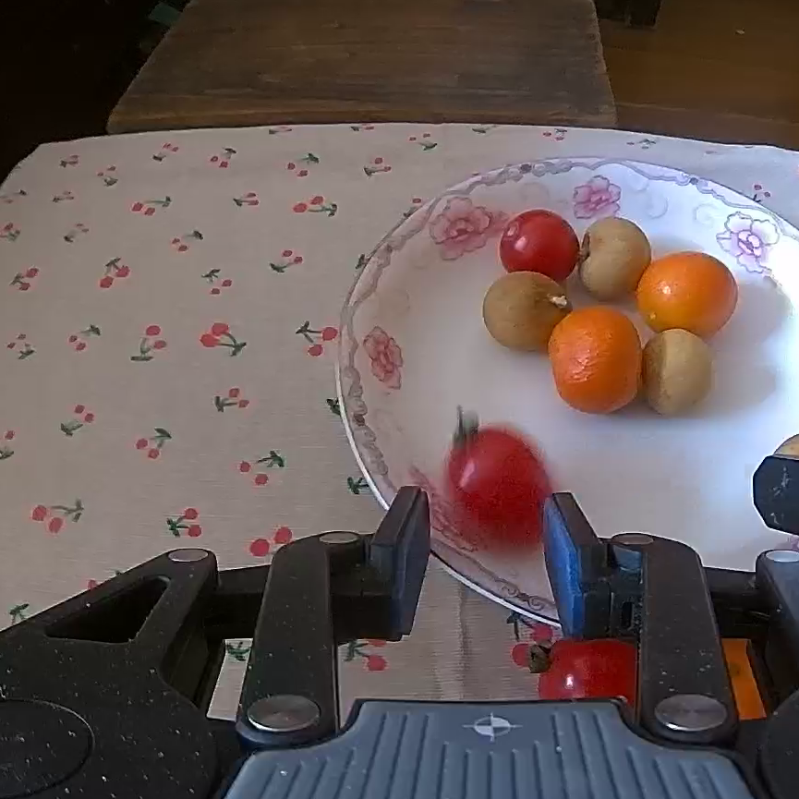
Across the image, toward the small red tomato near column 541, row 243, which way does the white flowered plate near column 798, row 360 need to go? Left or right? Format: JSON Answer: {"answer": "left"}
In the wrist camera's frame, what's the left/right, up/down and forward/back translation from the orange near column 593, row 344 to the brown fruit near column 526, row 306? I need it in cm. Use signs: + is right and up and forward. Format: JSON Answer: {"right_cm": -2.0, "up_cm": 1.3, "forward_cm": 1.7}
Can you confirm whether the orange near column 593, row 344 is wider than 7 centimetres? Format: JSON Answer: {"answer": false}
